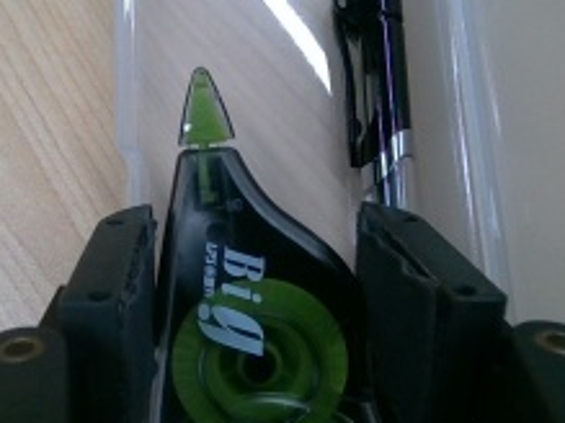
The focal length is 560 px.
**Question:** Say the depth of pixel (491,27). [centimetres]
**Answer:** 14.9cm

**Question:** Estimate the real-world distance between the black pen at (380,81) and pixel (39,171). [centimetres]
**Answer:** 8.2cm

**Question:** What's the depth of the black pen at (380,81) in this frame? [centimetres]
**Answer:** 13.4cm

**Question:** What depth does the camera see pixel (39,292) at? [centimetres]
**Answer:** 12.2cm

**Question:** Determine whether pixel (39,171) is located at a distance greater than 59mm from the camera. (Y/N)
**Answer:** Y

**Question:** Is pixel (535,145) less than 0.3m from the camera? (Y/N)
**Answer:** Y

